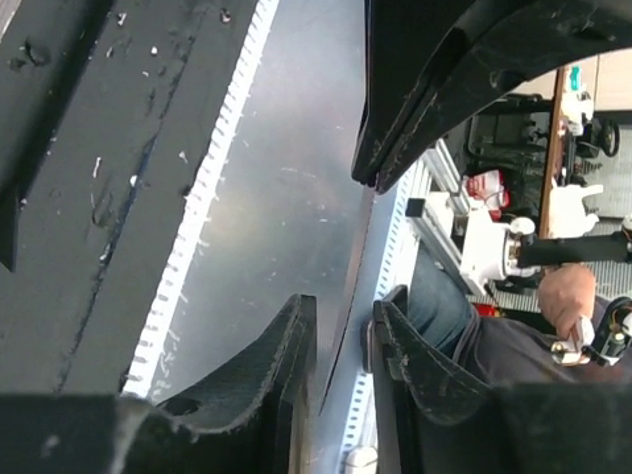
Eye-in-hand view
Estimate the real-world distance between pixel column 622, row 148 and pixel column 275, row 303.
The distance is about 421.8 centimetres.

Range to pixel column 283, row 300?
The camera is 50.0 centimetres from pixel column 283, row 300.

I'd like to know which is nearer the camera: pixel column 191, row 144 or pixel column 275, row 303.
It looks like pixel column 191, row 144 is nearer.

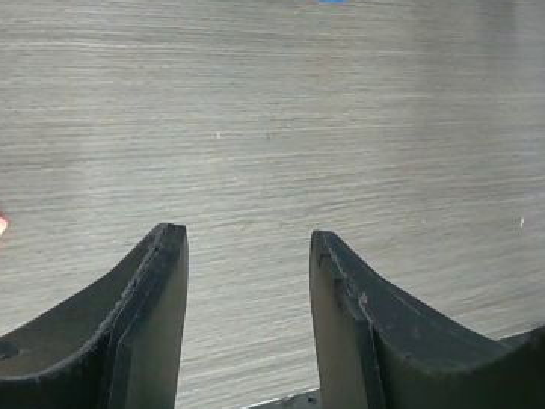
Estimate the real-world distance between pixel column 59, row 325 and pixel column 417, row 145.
The distance is about 37.2 centimetres.

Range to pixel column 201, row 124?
The camera is 34.3 centimetres from pixel column 201, row 124.

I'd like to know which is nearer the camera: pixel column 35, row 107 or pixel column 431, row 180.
It looks like pixel column 35, row 107 is nearer.

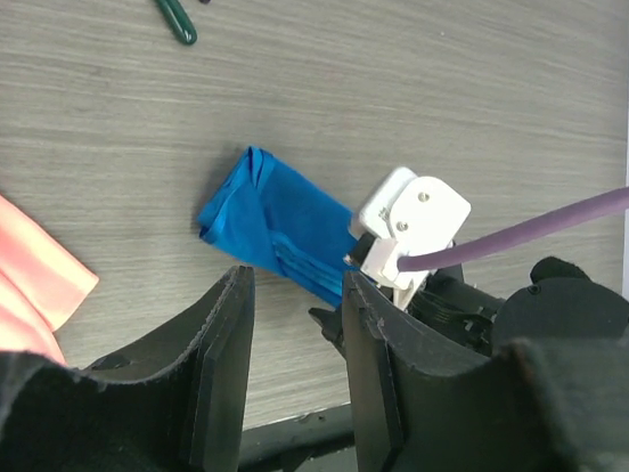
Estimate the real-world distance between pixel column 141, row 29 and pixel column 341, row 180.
The distance is about 20.2 centimetres.

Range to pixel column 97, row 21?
The camera is 29.4 centimetres from pixel column 97, row 21.

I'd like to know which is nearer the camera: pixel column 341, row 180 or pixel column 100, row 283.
It looks like pixel column 100, row 283 is nearer.

